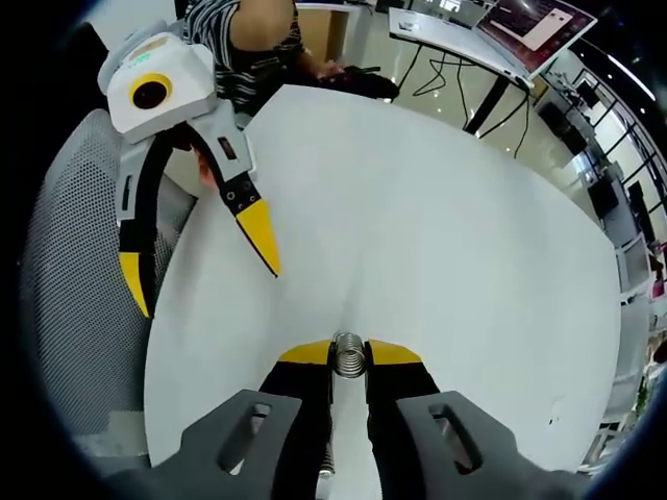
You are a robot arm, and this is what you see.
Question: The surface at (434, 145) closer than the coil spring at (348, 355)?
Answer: no

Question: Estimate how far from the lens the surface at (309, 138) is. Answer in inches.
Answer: 10.3

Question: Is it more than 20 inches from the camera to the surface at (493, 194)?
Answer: no

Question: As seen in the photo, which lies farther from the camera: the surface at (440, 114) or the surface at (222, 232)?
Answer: surface at (440, 114)

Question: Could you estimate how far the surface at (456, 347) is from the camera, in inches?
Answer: 7.3

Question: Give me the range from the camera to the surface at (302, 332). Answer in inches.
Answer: 7.1

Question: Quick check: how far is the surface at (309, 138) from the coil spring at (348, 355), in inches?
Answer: 10.2

